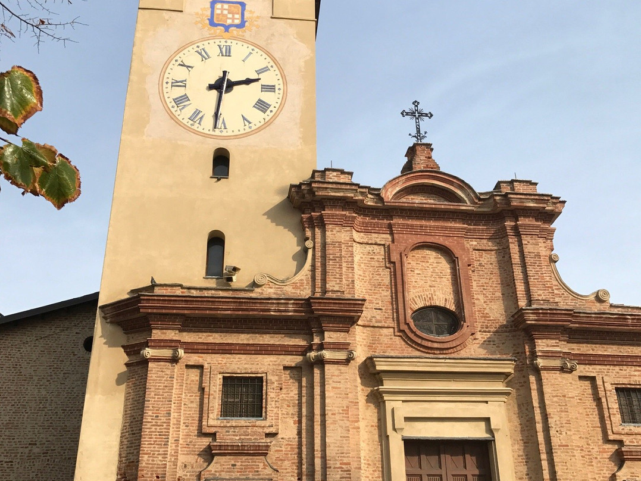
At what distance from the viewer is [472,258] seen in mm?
17639

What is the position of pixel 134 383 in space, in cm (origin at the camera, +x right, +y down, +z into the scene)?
(-385, 296, 1505)

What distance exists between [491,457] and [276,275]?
610cm

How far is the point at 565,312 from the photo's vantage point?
16295mm

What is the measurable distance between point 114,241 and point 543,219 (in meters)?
10.3

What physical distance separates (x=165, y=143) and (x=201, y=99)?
163 cm

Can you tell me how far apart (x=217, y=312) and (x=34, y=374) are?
5.22 m

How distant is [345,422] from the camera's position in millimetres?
14765

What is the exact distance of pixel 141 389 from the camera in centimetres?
1488

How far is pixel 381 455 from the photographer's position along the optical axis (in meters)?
15.0

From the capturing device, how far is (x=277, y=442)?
14672mm

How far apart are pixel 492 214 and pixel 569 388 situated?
457cm

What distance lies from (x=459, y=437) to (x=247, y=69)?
10.7m

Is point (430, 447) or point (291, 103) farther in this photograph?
point (291, 103)

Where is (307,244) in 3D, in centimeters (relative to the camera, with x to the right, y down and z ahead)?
(-30, 10, 1684)

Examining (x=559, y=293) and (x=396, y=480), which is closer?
(x=396, y=480)

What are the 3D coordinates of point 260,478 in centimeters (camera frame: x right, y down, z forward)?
(-117, 466, 1421)

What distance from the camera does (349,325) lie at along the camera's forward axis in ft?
51.8

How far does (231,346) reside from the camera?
15.4 m

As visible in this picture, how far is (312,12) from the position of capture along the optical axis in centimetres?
2059

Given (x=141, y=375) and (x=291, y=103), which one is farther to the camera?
(x=291, y=103)
